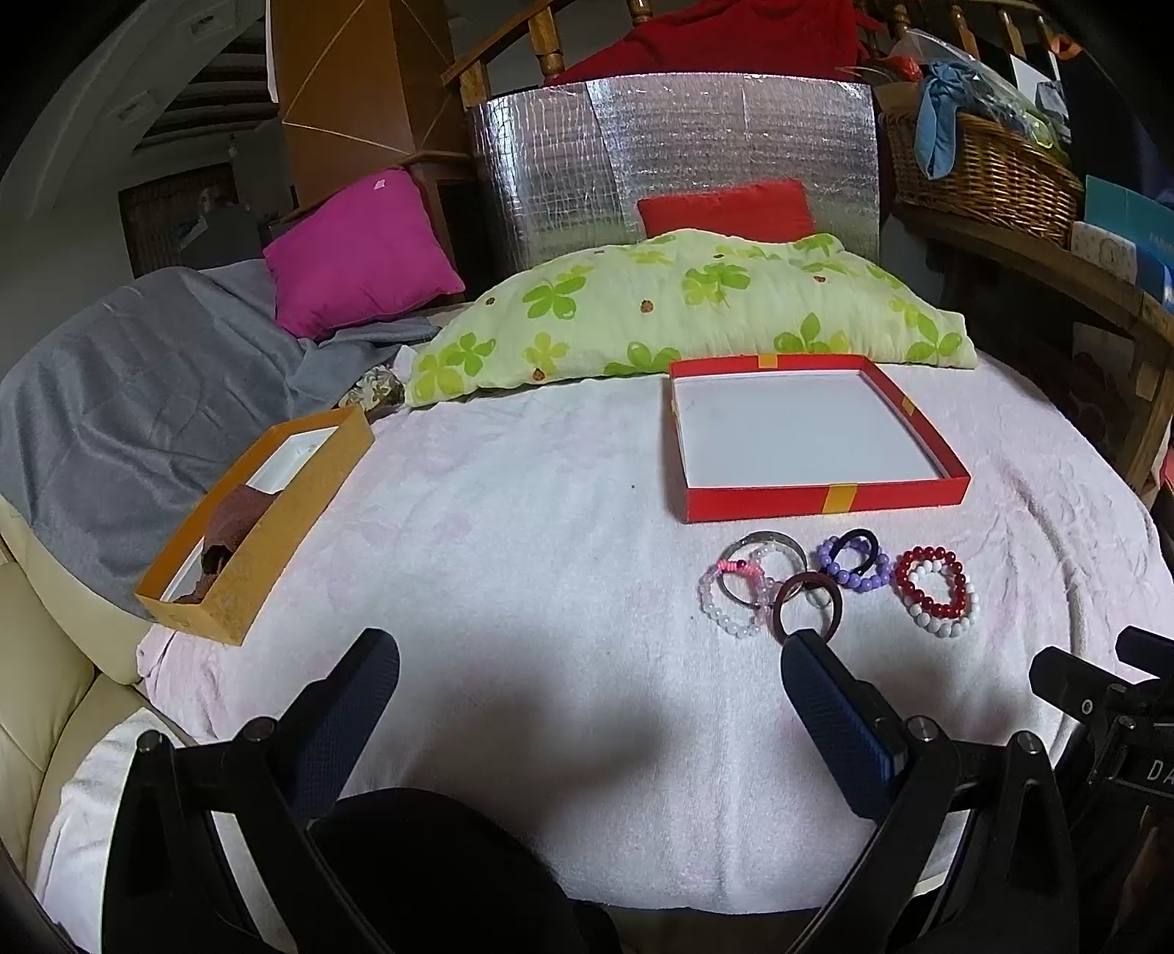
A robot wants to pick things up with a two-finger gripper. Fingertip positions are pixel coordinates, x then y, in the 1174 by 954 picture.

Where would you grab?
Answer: [[736, 594], [762, 563]]

